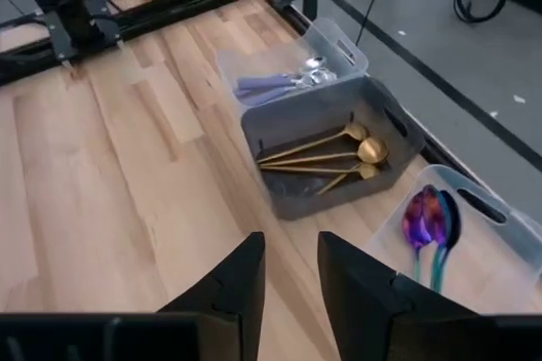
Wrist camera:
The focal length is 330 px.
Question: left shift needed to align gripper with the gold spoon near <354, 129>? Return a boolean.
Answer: false

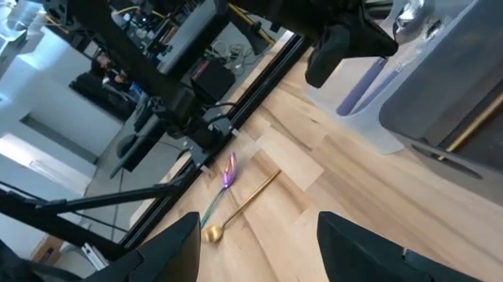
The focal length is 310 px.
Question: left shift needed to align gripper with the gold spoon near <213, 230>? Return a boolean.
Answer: true

